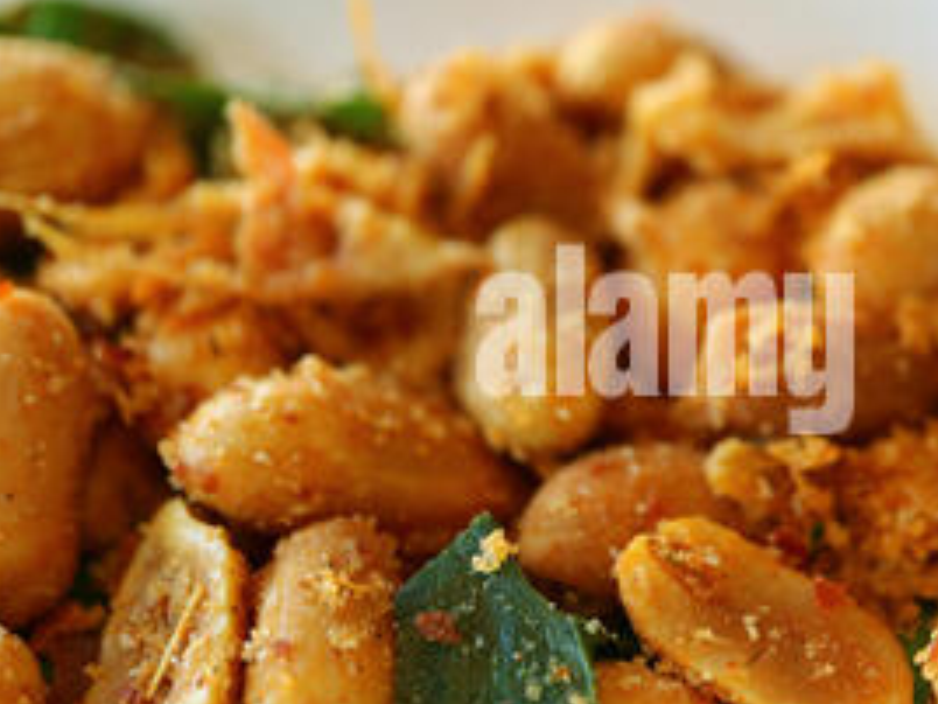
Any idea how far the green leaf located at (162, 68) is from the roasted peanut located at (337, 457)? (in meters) I get 0.041 meters.
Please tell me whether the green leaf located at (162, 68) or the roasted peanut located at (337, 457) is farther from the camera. The farther one is the green leaf.
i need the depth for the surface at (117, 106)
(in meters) The camera is 0.127 meters from the surface at (117, 106).
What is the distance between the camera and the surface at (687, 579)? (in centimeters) The depth is 10.5 centimeters.
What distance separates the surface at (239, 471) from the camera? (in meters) Close to 0.108 meters.
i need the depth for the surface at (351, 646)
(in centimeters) The surface at (351, 646) sits about 10.2 centimeters away.
